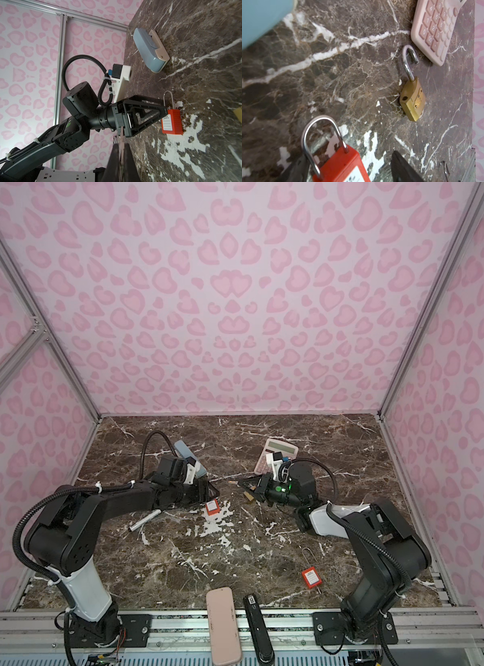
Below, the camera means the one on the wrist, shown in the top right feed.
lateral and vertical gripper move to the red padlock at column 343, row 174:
0.004 metres left, 0.013 metres down.
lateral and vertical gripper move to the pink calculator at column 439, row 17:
0.147 metres right, 0.090 metres up.
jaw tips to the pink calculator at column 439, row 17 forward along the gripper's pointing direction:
0.159 metres.
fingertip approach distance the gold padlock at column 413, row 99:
0.079 metres.
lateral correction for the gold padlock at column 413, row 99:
0.088 metres right.
